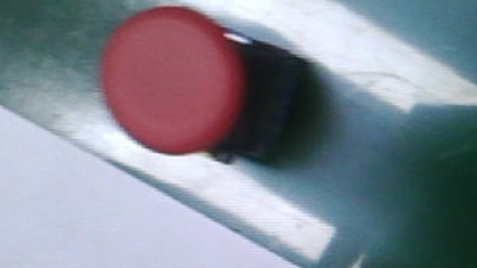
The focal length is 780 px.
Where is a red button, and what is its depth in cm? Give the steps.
Location: (173, 72)
Edges: (173, 7), (173, 152)
Apparent size = 152 - 7 = 145 px
Physical size ~ 2.9 cm
Distance from the camera = focal length * physical size / apparent size = 780 * 2.9 / 145 = 15.6 cm
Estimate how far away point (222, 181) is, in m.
0.274
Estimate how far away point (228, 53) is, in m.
0.156
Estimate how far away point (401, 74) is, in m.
0.264
